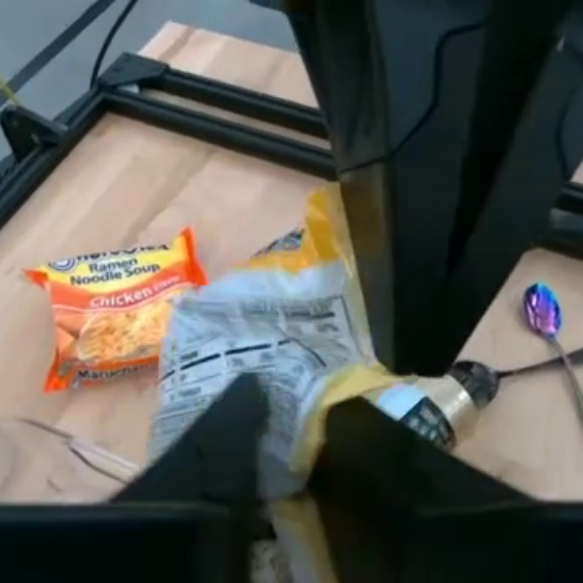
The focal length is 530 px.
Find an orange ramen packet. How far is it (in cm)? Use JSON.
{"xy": [114, 289], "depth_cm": 39.6}
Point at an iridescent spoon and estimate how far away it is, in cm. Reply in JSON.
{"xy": [541, 306], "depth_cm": 41.7}
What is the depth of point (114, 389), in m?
0.401
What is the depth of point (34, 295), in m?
0.449
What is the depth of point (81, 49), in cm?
208.8
